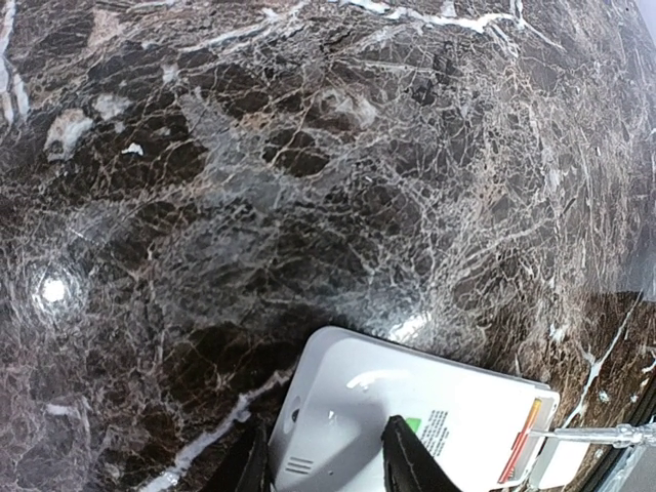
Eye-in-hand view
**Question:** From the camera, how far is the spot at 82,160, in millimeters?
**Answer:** 82 millimeters

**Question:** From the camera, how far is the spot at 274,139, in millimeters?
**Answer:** 101 millimeters

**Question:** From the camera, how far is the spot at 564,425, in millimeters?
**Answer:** 160 millimeters

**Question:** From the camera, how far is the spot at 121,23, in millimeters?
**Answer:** 83 millimeters

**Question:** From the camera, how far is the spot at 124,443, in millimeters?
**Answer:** 85 millimeters

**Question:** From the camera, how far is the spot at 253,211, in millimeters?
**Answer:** 99 millimeters

